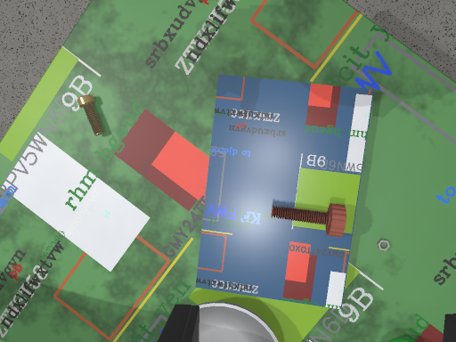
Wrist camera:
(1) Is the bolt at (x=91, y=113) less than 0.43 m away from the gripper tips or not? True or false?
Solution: True.
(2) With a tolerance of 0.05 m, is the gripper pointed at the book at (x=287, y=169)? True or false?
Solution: True.
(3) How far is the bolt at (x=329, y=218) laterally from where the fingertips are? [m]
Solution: right: 0.055
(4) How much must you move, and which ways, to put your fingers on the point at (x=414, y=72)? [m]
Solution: right: 0.135, up: 0.109 and forward: 0.251
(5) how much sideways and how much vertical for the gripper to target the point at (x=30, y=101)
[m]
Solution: left: 0.237 and up: 0.085
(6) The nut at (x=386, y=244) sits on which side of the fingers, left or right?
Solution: right
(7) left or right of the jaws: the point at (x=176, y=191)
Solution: left
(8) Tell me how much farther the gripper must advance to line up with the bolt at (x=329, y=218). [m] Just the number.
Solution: 0.218
